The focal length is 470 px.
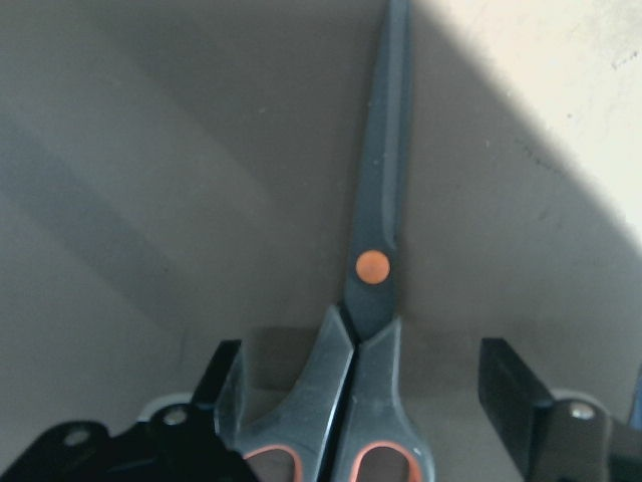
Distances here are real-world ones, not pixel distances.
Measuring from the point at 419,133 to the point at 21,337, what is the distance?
0.147m

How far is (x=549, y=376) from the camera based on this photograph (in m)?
0.154

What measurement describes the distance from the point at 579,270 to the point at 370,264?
0.067m

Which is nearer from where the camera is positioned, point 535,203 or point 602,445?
point 602,445

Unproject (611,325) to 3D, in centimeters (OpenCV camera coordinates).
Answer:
(9.1, 2.8, 15.1)

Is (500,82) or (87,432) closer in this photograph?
(87,432)

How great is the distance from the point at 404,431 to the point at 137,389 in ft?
0.293

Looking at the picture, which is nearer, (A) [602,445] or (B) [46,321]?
(A) [602,445]

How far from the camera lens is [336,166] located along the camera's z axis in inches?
5.74

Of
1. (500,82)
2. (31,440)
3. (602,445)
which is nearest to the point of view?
(602,445)

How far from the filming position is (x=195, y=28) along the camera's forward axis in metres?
0.141

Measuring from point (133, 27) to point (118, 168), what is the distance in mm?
43

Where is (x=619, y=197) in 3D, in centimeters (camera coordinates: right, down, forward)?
(9.0, -1.3, 14.5)

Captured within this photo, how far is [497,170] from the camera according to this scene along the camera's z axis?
145 millimetres

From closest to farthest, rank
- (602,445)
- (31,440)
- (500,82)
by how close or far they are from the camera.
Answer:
(602,445)
(500,82)
(31,440)

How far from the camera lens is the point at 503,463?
15.9cm

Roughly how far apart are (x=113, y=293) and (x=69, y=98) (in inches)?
2.47

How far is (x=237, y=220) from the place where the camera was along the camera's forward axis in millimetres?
149

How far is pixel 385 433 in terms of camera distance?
0.474 ft

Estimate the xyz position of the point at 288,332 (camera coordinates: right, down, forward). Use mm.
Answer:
(-13, 30, 154)

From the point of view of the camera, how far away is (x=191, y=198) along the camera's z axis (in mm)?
149

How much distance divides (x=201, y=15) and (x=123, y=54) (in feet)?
0.087

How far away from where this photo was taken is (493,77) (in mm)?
141
